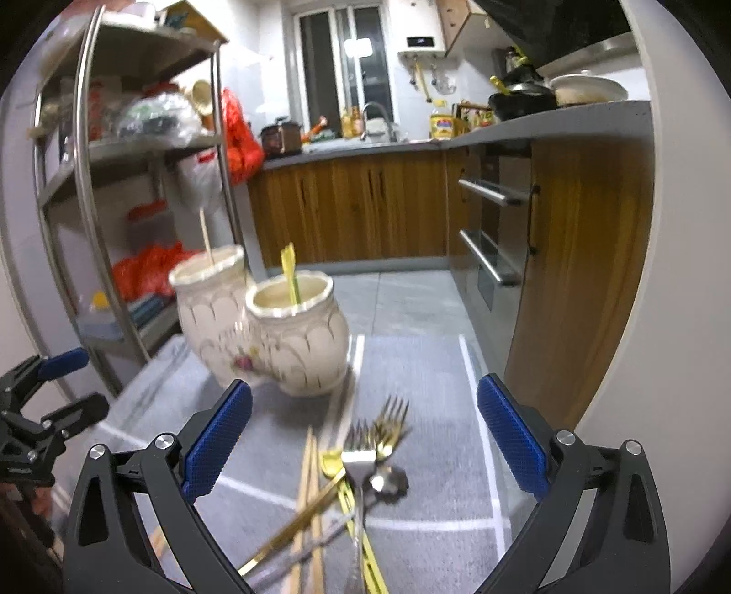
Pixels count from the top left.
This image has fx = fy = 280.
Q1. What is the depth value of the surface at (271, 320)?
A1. Roughly 21.4 cm

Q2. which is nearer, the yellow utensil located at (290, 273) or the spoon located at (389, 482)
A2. The spoon

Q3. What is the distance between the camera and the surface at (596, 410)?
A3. Roughly 18.0 cm

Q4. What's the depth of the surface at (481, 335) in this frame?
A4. Roughly 99.7 cm

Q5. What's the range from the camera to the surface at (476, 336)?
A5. Roughly 107.7 cm

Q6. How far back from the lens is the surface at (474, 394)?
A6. Roughly 23.6 cm

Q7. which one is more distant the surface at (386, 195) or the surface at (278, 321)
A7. The surface at (386, 195)

